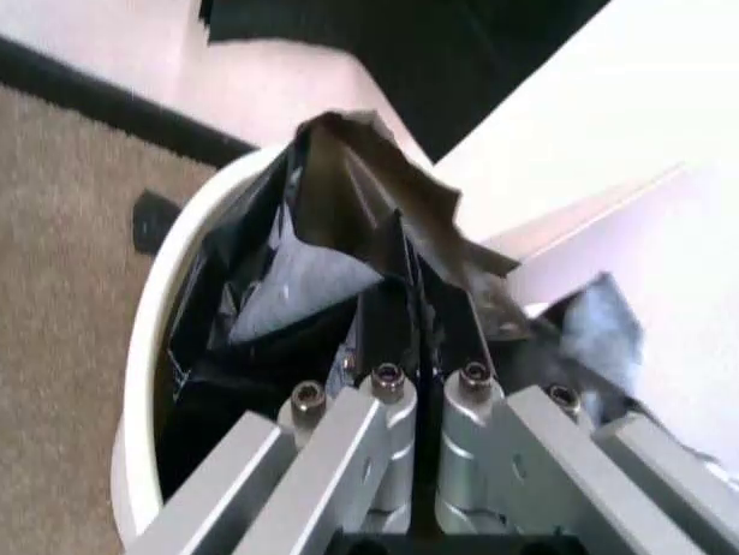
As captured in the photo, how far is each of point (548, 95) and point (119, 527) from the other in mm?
594

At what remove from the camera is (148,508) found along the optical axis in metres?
0.163

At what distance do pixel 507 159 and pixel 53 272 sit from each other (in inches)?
22.70

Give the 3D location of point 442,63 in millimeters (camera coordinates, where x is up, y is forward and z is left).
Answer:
(162, 388, -75)

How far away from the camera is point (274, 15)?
0.321m

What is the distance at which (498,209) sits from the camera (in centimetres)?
70.1

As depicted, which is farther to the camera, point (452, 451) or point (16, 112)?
point (16, 112)

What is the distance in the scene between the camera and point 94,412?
369 mm

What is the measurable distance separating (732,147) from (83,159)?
94.0cm

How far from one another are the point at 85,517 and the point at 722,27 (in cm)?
77.5

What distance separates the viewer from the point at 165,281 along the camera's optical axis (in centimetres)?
18.6

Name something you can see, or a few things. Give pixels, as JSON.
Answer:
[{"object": "film", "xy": [352, 214]}]

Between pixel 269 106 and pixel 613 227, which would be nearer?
pixel 269 106

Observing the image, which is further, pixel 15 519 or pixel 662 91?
pixel 662 91

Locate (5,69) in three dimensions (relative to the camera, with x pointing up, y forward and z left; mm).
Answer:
(153, 380, 355)

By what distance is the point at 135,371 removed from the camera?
173 mm

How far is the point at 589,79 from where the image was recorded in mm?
487

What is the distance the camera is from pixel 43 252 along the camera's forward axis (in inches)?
14.86
